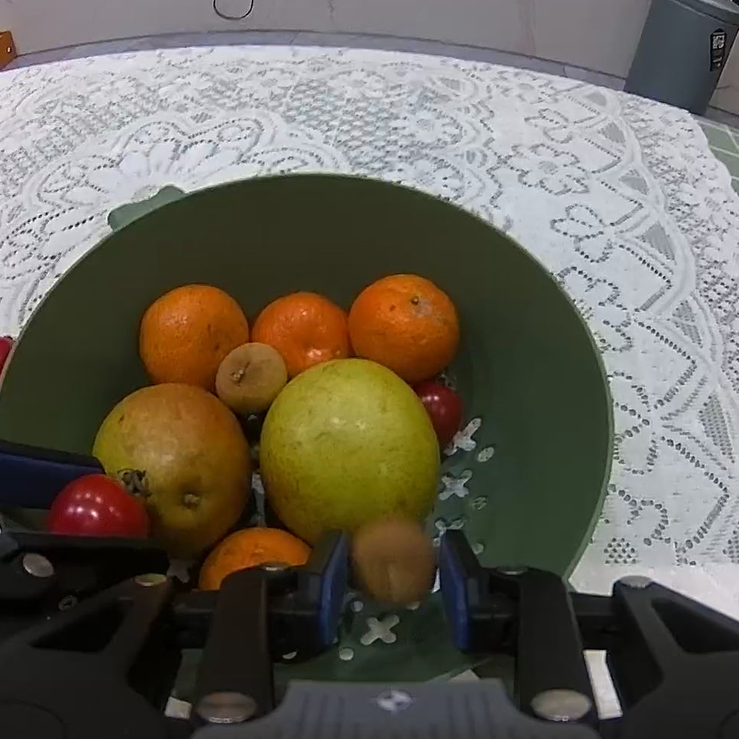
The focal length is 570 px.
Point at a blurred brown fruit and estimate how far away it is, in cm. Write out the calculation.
Position in the image: (393, 559)
Endpoints: (393, 516), (393, 603)
Span in the image = 603 − 516 = 87 px
True span ≈ 2.3 cm
Depth = focal length × true span / span in the image = 570 × 2.3 / 87 = 15.1 cm
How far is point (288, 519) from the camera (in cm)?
19.1
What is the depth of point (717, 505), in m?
0.24
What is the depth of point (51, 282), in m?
0.29
